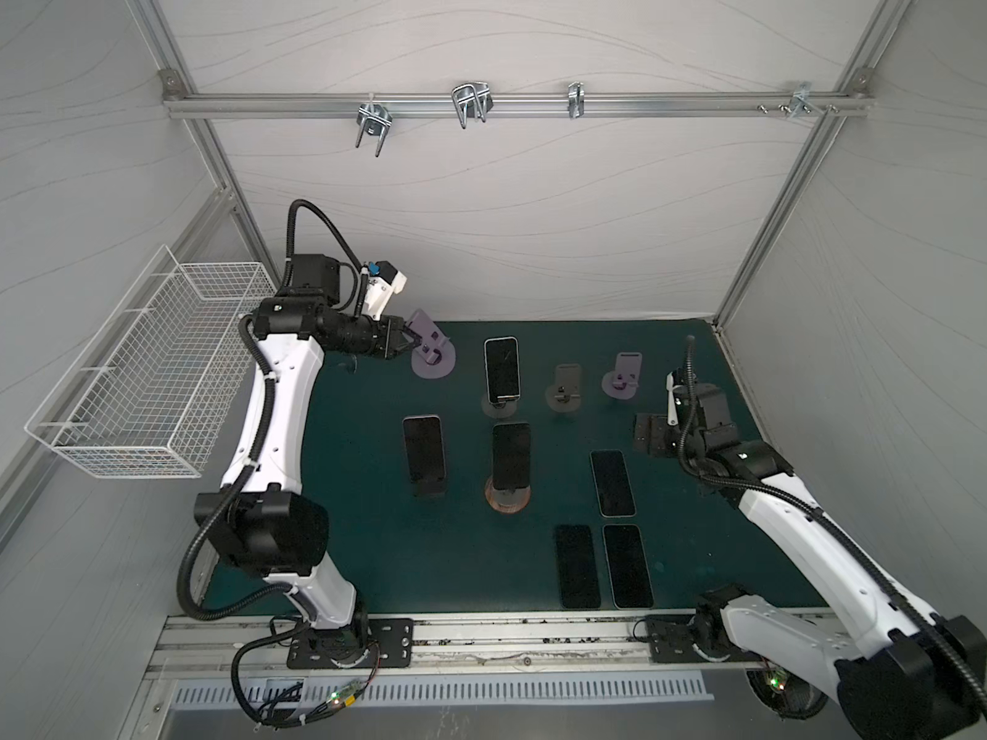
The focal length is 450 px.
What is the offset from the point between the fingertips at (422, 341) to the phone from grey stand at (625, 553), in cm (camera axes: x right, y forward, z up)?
36.7, 7.9, -39.1
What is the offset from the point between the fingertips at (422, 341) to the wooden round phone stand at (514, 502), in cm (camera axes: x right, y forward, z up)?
16.2, 14.5, -31.7
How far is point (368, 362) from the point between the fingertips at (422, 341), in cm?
11.2
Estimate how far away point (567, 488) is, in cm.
92.4
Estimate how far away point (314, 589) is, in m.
0.55
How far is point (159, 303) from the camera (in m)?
0.73
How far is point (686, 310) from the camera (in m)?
1.26
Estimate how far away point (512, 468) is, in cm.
84.0
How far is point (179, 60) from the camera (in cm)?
78.1
